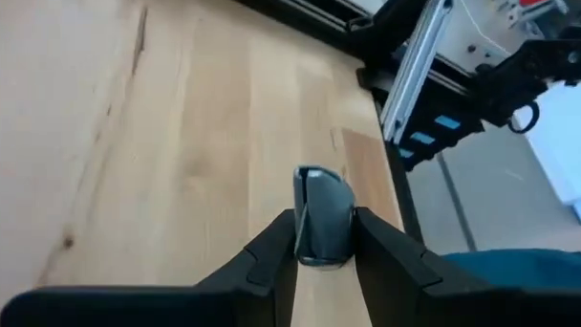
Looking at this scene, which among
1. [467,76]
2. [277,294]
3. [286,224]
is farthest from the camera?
[467,76]

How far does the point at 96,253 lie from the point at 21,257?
27mm

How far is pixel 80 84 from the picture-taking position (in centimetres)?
17.5

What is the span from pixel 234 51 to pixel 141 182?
5.47 inches

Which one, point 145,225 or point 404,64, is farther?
point 404,64

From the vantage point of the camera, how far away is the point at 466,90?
44.4 centimetres

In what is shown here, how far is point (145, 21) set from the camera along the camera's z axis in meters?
0.221

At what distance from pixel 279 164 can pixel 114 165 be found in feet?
0.339

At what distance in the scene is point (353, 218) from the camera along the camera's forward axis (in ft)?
0.314

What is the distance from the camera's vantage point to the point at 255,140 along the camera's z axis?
0.726 feet

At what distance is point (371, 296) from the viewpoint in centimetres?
8.2

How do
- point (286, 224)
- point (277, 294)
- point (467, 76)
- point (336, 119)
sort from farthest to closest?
point (467, 76) → point (336, 119) → point (286, 224) → point (277, 294)

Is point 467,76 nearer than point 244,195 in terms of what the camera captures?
No

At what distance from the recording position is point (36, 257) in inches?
5.12

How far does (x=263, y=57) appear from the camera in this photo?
270mm

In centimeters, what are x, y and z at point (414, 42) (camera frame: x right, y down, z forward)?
(12.1, -11.8, 30.1)

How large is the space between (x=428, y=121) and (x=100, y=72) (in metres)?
0.403

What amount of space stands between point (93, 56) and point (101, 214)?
0.100 metres

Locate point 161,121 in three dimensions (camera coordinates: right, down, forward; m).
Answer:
(-0.079, -0.025, 0.190)

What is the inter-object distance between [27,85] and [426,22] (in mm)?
310

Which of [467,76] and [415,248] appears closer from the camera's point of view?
[415,248]

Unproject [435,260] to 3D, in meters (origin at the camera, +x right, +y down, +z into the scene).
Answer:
(0.032, 0.021, 0.067)

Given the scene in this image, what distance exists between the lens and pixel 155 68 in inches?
8.12
